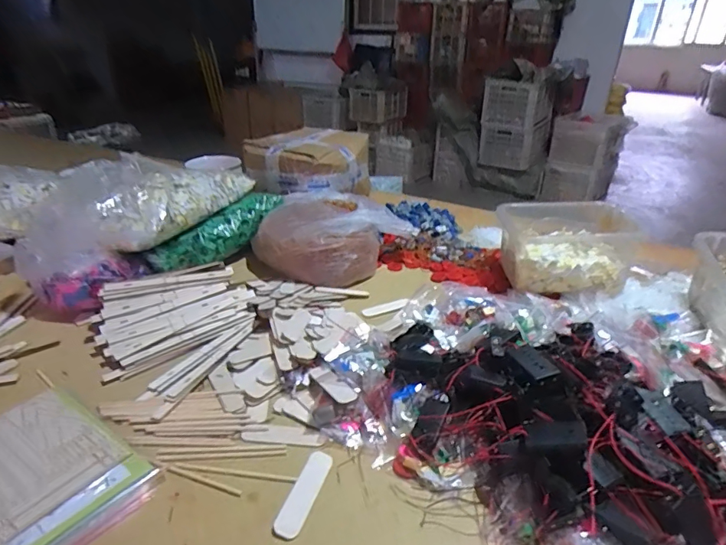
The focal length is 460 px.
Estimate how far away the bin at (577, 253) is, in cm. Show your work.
Edges: (501, 241), (642, 237)
Real size: about 27.1 cm
Apparent size = sqrt((642 - 501)^2 + (241 - 237)^2) = 141 px
Depth = focal length * real size / apparent size = 460 * 27.1 / 141 = 88.4 cm
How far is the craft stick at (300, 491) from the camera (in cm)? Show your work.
Edges: (323, 451), (280, 538)
Real size: about 10.5 cm
Apparent size = sqrt((323 - 280)^2 + (538 - 451)^2) = 97 px
Depth = focal length * real size / apparent size = 460 * 10.5 / 97 = 49.8 cm
